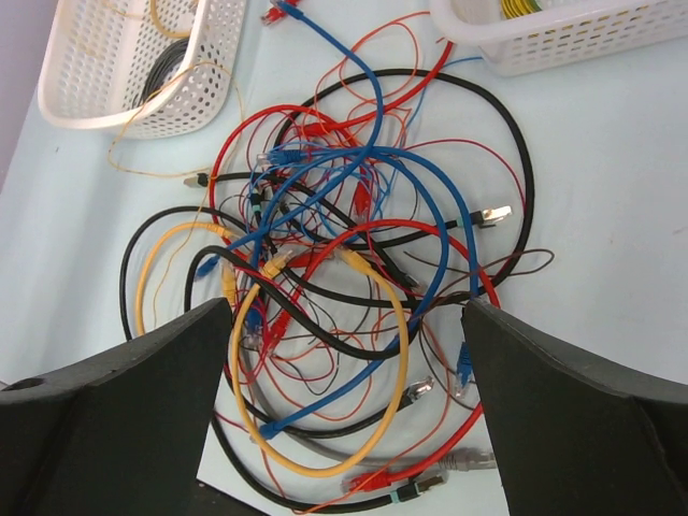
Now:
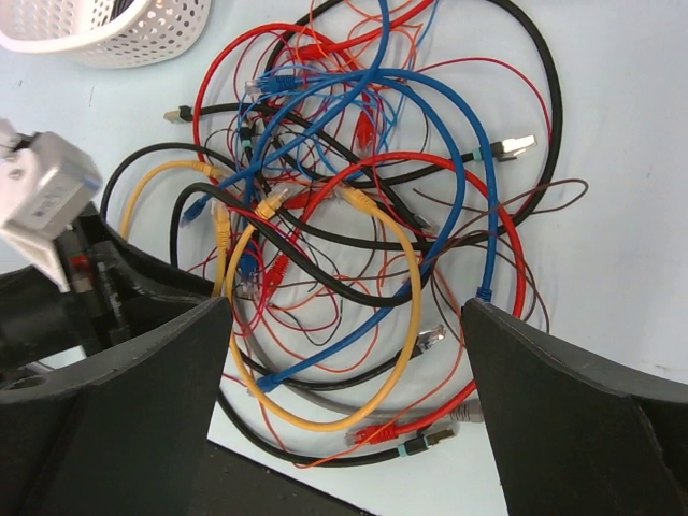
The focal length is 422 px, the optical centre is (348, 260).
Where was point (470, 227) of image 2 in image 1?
[454, 287]
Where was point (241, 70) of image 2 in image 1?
[253, 144]
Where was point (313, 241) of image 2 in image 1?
[314, 298]
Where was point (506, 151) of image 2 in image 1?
[486, 218]
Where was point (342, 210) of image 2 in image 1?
[340, 270]
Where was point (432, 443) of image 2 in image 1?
[423, 490]
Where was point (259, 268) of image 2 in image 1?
[264, 321]
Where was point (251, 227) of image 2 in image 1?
[256, 285]
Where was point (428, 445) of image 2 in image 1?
[419, 492]
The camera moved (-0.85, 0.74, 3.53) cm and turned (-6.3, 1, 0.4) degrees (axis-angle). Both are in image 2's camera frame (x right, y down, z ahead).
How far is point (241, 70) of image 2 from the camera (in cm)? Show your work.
In image 1: (253, 144)
Lens distortion: small
Without the rotation = (253, 144) rotated by (6.3, -1, -0.4) degrees = (240, 92)
Parallax in y = 92 - 70 = 22 px
Pixels from centre = 92 - 260 = -168 px
Depth = (focal length · move down - pixels from centre · move ahead) / parallax = (422 · 0.74 - (-168) · 3.53) / 22 = (312.28 - (-593.04)) / 22 = 905.32 / 22 = 41.2 cm
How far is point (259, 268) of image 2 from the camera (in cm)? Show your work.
In image 1: (264, 321)
Lens distortion: small
Without the rotation = (264, 321) rotated by (6.3, -1, -0.4) degrees = (257, 275)
Parallax in y = 275 - 268 = 7 px, too small to triangulate
Estimated depth ≈ 35.2 cm
